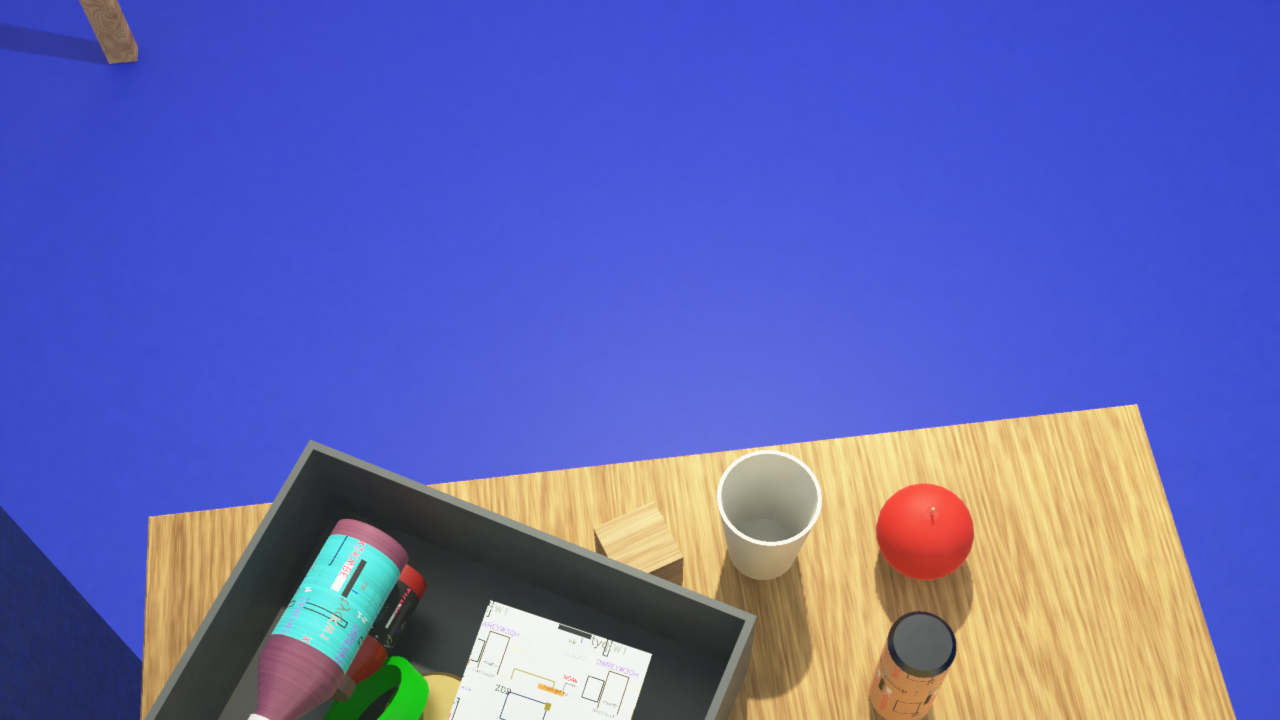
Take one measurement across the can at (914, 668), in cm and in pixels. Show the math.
True span ≈ 5.1 cm
Opposite edges: (880, 655), (943, 680)
Apparent span = √((943 - 880)² + (680 - 655)²) = 68 px
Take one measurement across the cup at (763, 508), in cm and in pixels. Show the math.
True span ≈ 10.8 cm
Opposite edges: (733, 564), (792, 456)
Apparent span = √((792 - 733)² + (564 - 456)²) = 123 px
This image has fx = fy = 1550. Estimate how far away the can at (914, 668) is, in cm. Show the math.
Depth = focal length × true span / apparent span = 1550 × 5.1 / 68 = 116.2 cm
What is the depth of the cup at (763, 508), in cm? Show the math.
Depth = focal length × true span / apparent span = 1550 × 10.8 / 123 = 136.1 cm
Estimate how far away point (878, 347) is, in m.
2.443
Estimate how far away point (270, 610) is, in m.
1.326
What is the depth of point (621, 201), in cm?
258.9
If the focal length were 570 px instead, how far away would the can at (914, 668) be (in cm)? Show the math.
Depth = focal length × true span / apparent span = 570 × 5.1 / 68 = 42.8 cm
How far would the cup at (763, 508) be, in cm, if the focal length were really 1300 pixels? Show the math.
Depth = focal length × true span / apparent span = 1300 × 10.8 / 123 = 114.1 cm
